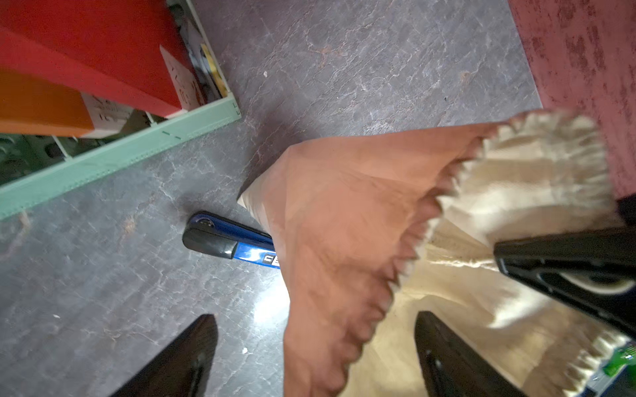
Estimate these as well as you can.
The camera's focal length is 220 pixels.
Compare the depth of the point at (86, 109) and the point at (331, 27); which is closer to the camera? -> The point at (86, 109)
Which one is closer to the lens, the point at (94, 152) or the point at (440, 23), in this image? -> The point at (94, 152)
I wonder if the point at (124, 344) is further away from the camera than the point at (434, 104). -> No
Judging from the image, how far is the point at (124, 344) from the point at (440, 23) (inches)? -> 26.8 inches
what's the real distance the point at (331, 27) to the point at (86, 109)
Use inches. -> 12.4 inches
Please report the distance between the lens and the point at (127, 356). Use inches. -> 12.6 inches
